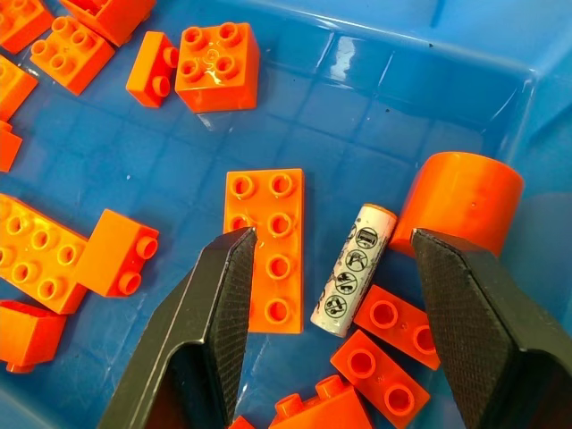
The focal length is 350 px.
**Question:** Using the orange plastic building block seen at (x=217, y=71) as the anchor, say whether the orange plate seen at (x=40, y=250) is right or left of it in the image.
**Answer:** Left

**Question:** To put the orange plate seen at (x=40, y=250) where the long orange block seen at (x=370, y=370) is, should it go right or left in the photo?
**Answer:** Right

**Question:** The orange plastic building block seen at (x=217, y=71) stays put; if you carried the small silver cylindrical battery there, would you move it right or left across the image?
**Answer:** Left

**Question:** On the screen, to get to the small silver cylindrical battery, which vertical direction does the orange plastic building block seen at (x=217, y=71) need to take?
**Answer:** Down

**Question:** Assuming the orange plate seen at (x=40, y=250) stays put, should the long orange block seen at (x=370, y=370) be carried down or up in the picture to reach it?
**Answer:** Up

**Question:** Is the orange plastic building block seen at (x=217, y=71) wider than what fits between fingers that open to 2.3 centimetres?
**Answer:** Yes

